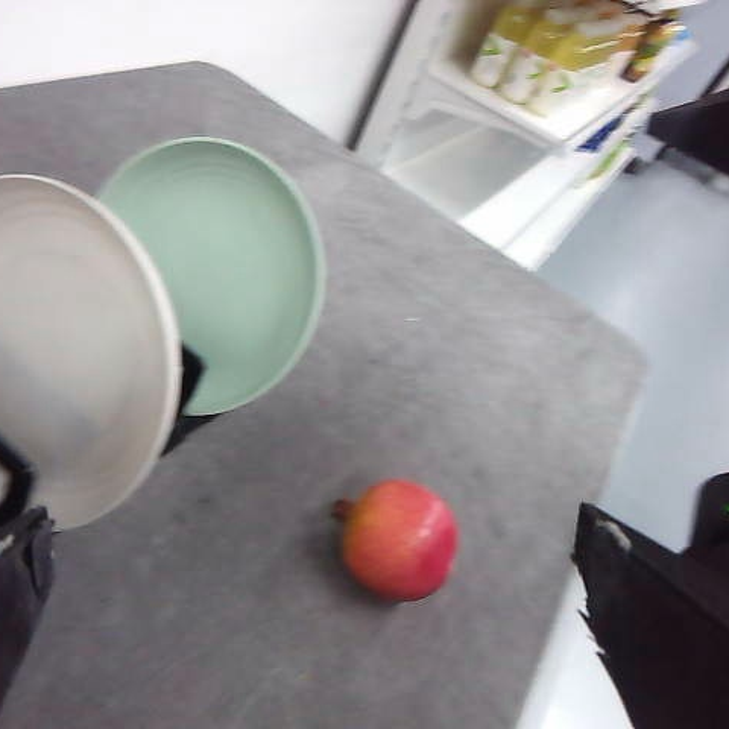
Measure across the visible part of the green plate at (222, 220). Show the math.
Actual size ≈ 19.2 cm
Edges: (179, 140), (276, 381)
Size in the image = sqrt((276 - 179)^2 + (381 - 140)^2) = 260 px
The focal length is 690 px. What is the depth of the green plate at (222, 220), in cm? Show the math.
Distance from the camera = focal length * actual size / size in the image = 690 * 19.2 / 260 = 51.0 cm
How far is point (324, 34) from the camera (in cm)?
134.5
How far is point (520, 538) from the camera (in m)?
0.59
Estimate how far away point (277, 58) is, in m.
1.27
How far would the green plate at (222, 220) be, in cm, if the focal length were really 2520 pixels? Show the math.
Distance from the camera = focal length * actual size / size in the image = 2520 * 19.2 / 260 = 186.1 cm
